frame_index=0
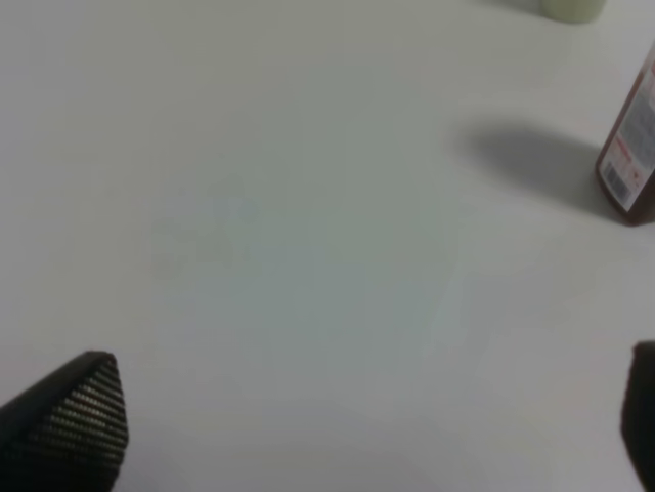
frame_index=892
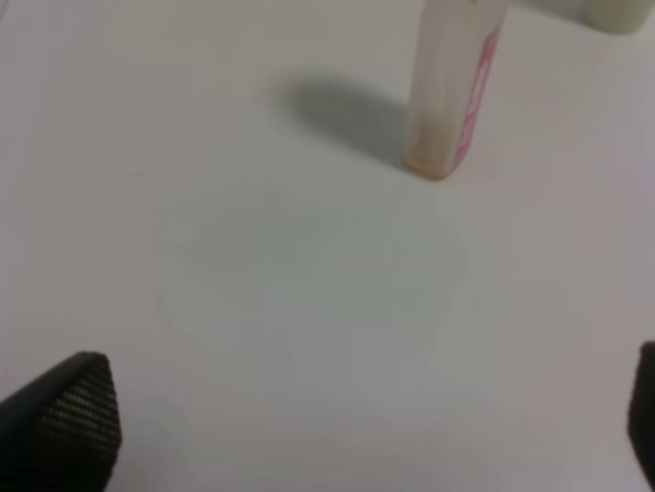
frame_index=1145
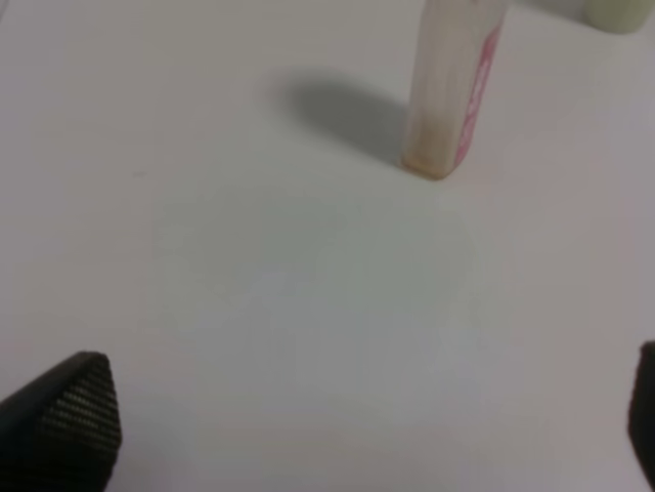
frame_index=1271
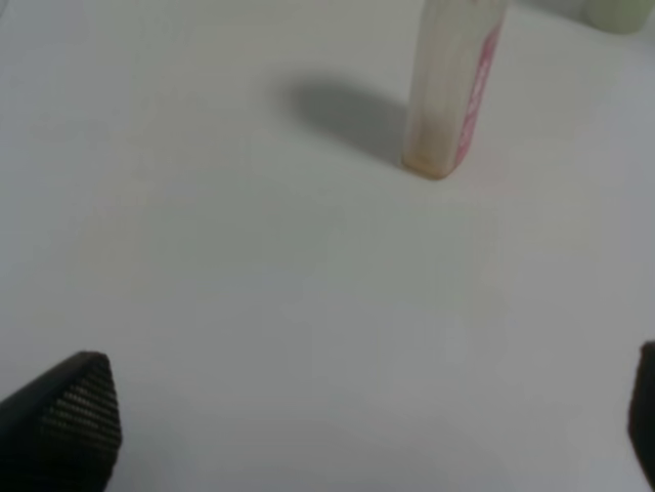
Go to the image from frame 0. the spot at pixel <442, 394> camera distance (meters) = 0.29
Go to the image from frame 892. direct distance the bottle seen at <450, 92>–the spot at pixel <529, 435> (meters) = 0.17
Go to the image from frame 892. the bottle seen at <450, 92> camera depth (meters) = 0.33
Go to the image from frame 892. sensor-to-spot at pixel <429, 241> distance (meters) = 0.35
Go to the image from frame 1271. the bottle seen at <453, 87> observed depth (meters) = 0.32
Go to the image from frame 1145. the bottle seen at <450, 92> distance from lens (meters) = 0.33
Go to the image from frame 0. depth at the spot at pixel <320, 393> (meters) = 0.30
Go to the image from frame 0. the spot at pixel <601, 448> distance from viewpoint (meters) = 0.28
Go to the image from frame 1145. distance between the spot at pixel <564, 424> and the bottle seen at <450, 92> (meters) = 0.17
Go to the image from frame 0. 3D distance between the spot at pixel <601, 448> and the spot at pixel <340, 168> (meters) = 0.21
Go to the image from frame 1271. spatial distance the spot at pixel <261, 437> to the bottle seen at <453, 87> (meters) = 0.20
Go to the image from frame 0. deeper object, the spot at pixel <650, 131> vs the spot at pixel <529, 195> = spot at pixel <529, 195>
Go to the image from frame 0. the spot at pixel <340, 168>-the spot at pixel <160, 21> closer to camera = spot at pixel <340, 168>
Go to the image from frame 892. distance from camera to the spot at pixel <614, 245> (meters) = 0.35
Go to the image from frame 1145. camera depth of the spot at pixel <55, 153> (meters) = 0.39
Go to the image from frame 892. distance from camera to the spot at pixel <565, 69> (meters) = 0.45
